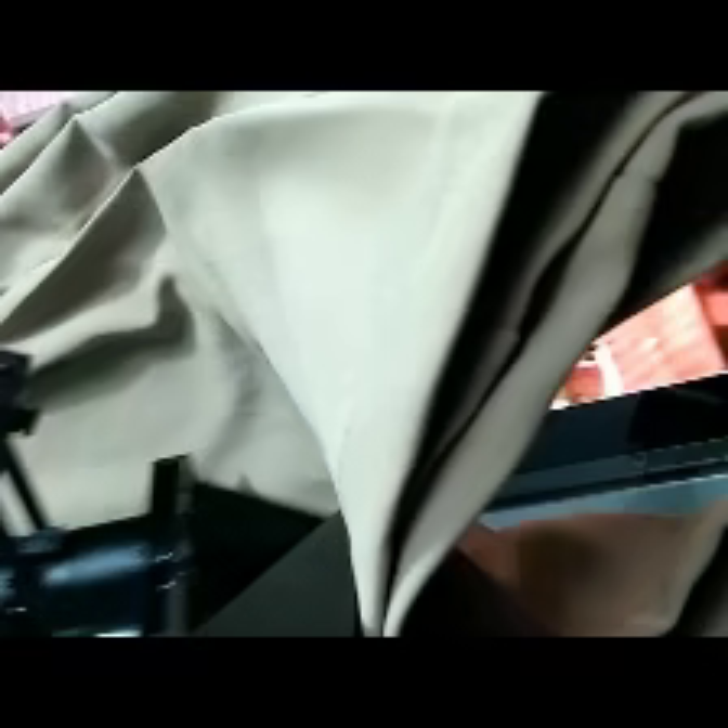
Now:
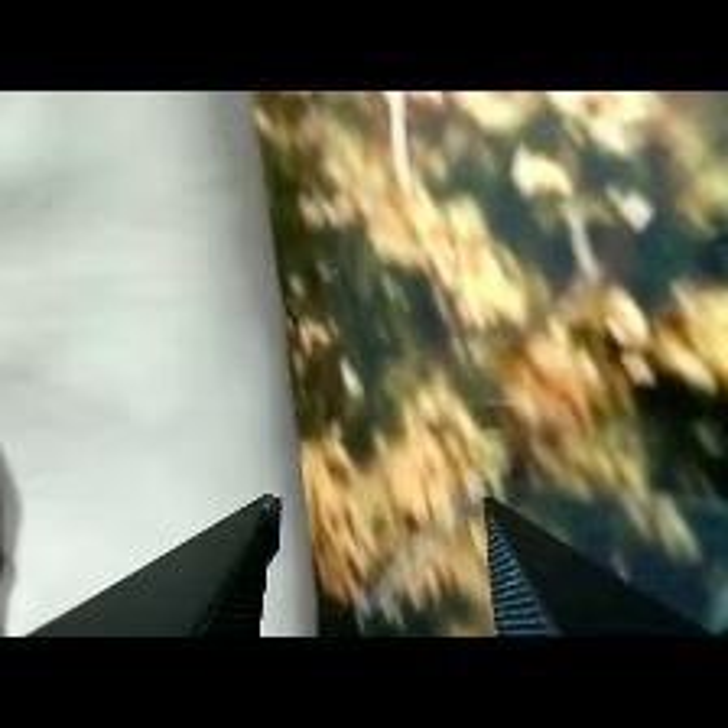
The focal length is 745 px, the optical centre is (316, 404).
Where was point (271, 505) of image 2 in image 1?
on the gripper
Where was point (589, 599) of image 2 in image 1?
on the gripper
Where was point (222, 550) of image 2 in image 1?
on the gripper
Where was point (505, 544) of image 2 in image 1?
on the gripper
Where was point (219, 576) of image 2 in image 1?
on the gripper
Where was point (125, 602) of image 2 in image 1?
on the gripper
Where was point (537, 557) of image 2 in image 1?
on the gripper
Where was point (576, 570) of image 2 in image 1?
on the gripper
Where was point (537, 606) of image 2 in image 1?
on the gripper
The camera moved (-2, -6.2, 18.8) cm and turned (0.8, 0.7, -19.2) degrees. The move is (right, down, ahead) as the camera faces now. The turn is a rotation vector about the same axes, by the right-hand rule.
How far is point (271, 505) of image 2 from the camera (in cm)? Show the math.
In image 1: it moves with the camera, so can't triangulate
Depth by eye ≈ 16.0 cm
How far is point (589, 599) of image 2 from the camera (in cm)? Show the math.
In image 1: it moves with the camera, so can't triangulate
Depth by eye ≈ 11.4 cm
